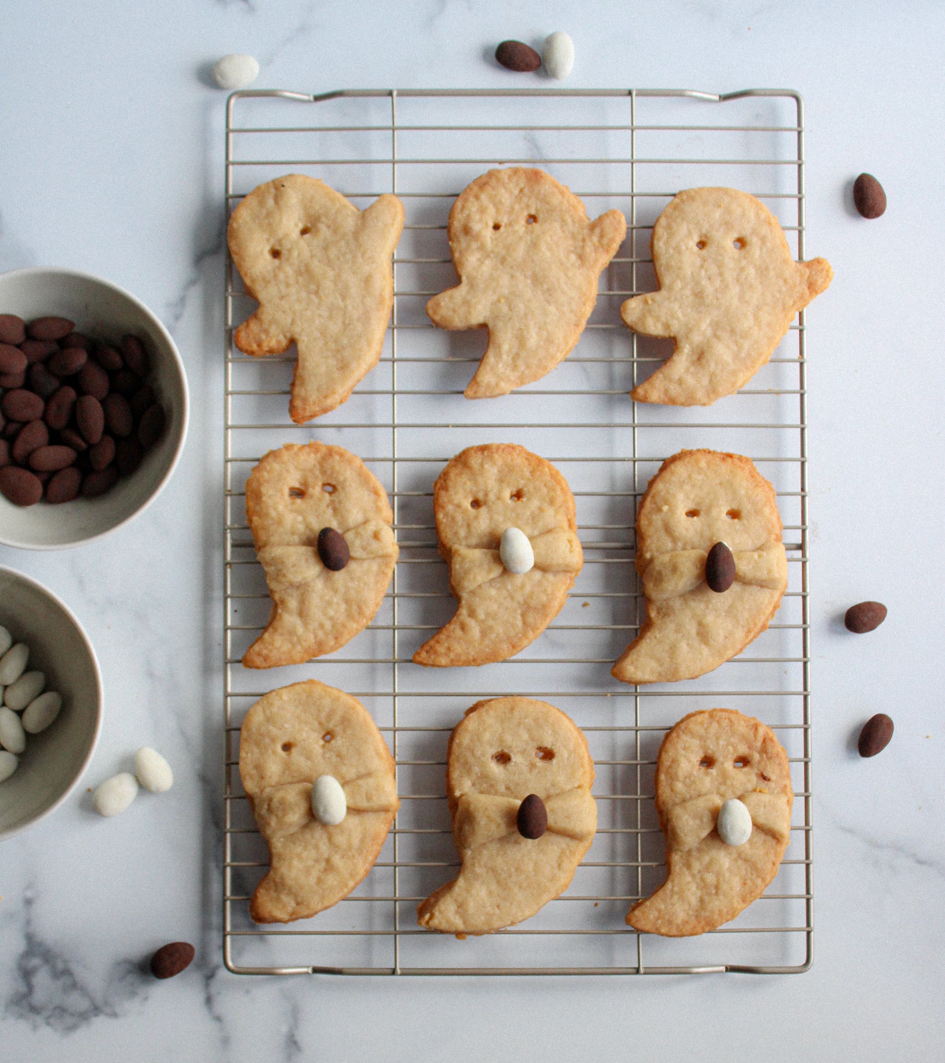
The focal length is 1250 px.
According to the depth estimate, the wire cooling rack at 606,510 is 0.54 m from the camera.
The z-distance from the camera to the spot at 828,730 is 0.55 m.
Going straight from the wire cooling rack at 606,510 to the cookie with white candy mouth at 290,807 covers 0.18 m.
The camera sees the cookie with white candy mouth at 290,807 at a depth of 0.52 m.
